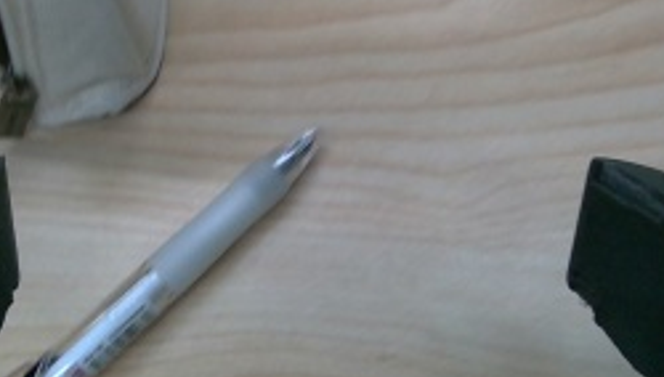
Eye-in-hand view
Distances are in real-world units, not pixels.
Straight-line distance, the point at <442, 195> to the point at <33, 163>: 11.5 cm.
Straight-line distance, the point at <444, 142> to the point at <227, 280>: 6.4 cm.
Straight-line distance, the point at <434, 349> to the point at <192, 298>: 5.6 cm.
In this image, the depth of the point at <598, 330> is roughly 13.0 cm.
